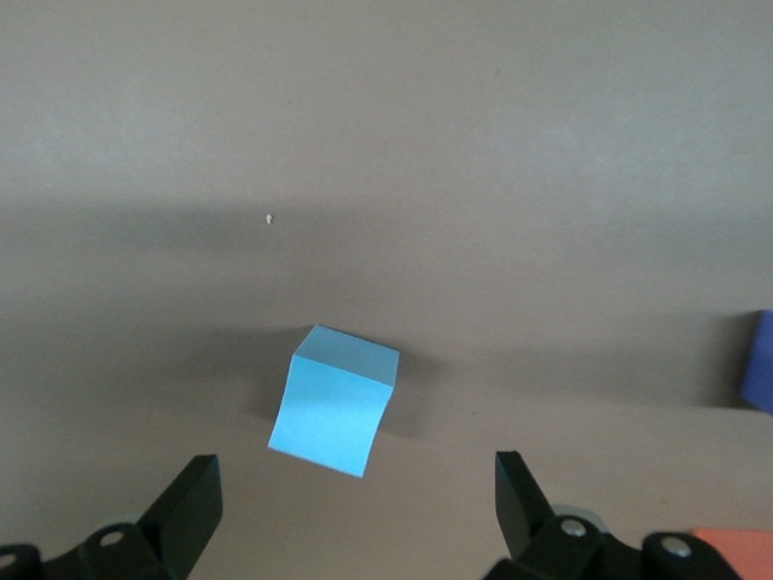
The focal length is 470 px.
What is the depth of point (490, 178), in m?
0.290
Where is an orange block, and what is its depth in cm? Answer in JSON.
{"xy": [747, 549], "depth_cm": 32.5}
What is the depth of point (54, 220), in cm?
31.4
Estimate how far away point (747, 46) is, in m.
0.264
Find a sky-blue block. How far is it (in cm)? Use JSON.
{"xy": [342, 375], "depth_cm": 25.3}
